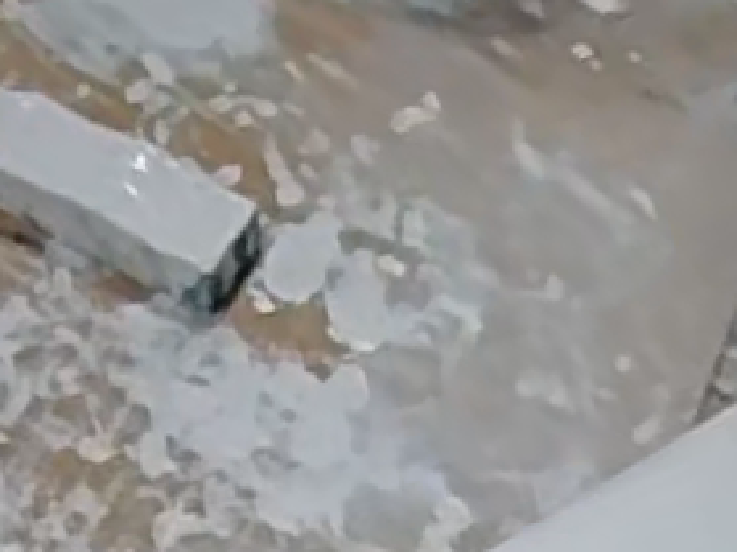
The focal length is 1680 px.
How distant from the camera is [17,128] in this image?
402 millimetres

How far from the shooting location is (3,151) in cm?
39.7

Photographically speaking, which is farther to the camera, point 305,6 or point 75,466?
point 305,6

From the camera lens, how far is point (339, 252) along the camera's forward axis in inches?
16.11

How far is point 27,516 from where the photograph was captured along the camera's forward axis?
13.83 inches

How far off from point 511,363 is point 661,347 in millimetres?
38

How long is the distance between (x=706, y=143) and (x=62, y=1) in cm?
17.6

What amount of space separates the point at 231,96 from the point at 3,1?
0.072m

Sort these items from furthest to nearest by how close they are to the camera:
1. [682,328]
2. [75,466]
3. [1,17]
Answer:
[1,17] > [682,328] > [75,466]

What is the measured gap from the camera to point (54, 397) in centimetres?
37.2

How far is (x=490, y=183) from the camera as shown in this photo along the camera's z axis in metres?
0.431

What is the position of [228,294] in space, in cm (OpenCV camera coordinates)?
(-3.3, 0.4, 39.4)

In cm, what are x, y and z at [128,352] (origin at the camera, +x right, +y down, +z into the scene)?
(-5.5, 1.8, 38.3)

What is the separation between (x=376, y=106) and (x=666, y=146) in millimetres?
76

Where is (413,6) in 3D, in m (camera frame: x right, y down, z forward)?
(0.012, -0.076, 0.482)

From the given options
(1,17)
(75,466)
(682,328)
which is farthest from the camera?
(1,17)

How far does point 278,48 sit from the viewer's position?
452 millimetres

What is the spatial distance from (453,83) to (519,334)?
8.8 cm

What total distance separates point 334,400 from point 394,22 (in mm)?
135

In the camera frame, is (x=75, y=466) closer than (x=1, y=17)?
Yes

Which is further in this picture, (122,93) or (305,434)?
(122,93)

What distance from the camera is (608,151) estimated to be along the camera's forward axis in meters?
0.444

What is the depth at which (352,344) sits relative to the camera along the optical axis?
0.391 m
